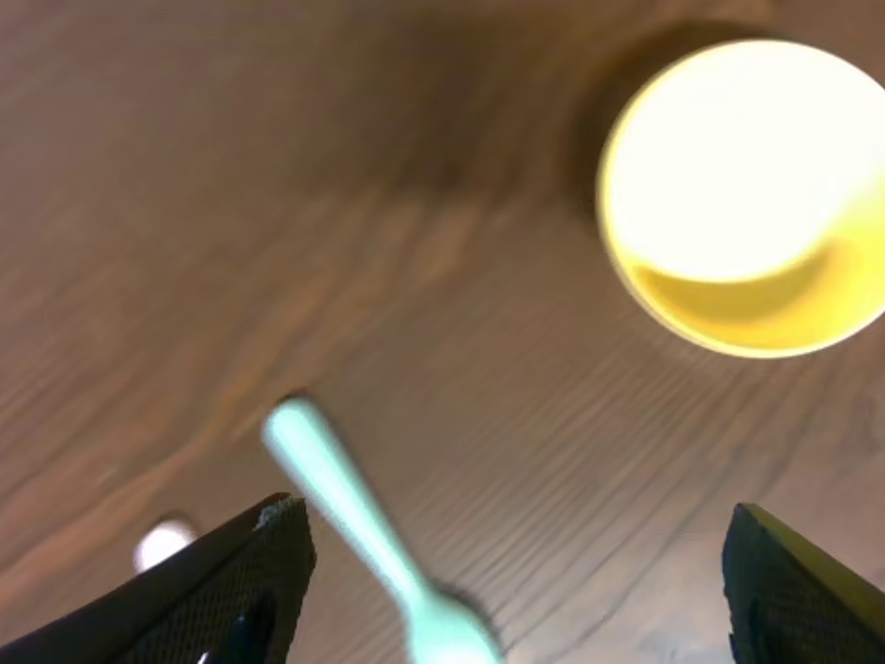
end effector tip to the pale green spoon distance	200 millimetres
measured fingertip distance to the yellow bowl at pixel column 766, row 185	228 millimetres
